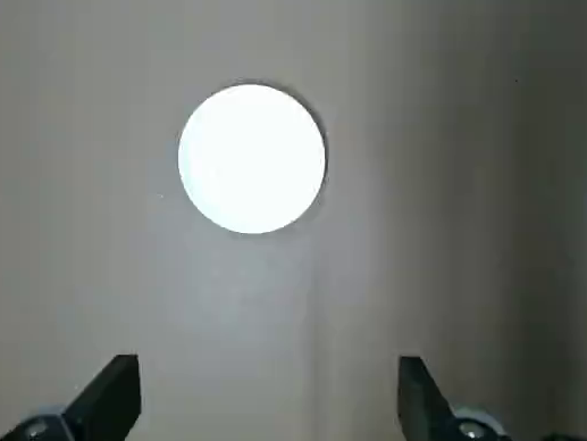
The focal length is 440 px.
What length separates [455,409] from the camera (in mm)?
606

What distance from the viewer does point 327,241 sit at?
1.904ft

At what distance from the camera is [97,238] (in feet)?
1.969

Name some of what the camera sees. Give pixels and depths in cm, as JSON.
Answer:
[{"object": "plain white disc", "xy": [252, 160], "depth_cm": 56.6}]

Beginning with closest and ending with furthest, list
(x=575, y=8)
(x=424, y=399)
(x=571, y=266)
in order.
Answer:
(x=424, y=399), (x=575, y=8), (x=571, y=266)

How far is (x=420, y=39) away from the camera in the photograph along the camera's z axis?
532 mm

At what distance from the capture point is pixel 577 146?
1.771 ft

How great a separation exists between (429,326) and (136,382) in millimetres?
515

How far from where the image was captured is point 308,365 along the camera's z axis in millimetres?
609

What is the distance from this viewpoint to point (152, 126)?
57.1 cm

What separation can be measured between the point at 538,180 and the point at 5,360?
0.778 metres

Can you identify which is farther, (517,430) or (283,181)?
(517,430)

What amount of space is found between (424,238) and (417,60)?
0.727 feet

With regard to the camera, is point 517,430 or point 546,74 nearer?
point 546,74

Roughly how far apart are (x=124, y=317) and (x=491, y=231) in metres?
0.509

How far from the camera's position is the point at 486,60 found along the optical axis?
53.1 cm

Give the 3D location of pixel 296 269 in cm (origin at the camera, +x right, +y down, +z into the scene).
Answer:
(0.4, 6.6, 58.9)

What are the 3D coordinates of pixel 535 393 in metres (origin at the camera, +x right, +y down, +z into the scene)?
(0.329, 0.236, 0.594)
